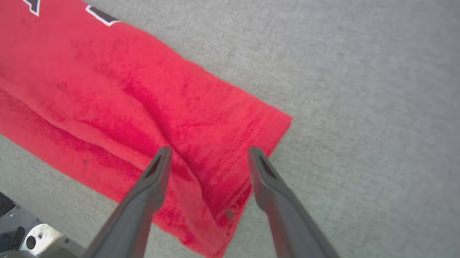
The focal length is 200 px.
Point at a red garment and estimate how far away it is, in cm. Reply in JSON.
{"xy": [71, 82], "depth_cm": 15.5}
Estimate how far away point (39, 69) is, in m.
0.161
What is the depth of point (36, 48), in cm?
16.4
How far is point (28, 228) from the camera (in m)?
0.415
